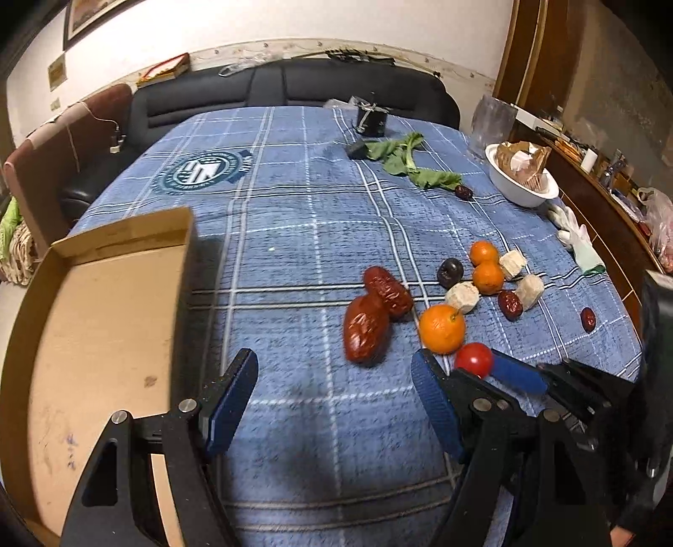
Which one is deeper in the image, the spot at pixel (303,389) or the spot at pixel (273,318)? the spot at pixel (273,318)
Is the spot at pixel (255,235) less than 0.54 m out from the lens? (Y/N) Y
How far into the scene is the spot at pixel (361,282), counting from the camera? 0.210 m
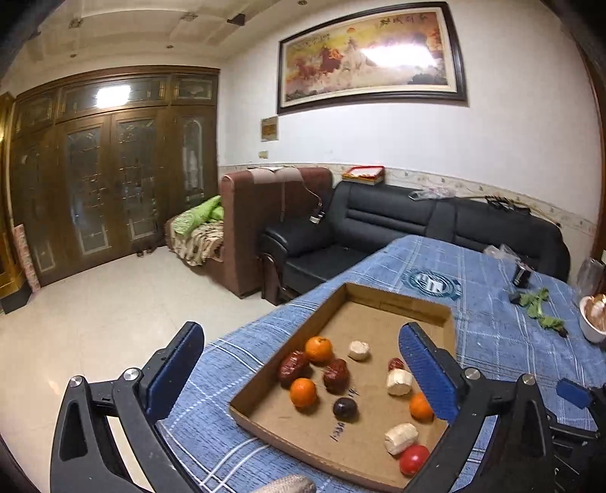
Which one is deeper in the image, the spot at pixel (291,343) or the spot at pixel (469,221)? the spot at pixel (469,221)
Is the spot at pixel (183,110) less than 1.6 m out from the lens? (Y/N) N
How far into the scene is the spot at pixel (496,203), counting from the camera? 1.067 m
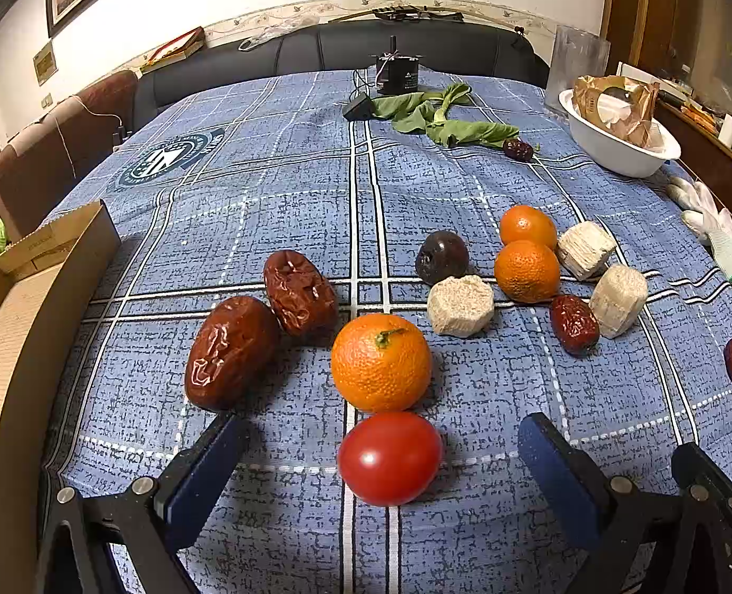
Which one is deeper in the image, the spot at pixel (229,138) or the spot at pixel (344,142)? the spot at pixel (229,138)
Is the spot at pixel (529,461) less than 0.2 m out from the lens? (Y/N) Y
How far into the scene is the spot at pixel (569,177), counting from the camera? 0.227 m
